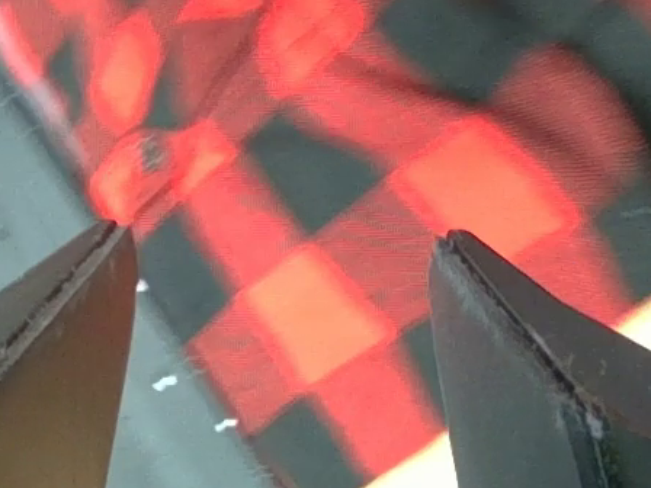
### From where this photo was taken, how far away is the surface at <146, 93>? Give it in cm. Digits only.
35.8

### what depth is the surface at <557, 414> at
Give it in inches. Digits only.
3.2

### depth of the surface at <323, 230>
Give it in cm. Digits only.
31.4

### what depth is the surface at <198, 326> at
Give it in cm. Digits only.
36.7

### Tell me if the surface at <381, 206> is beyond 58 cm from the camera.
No.

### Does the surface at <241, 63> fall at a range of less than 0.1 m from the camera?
No.

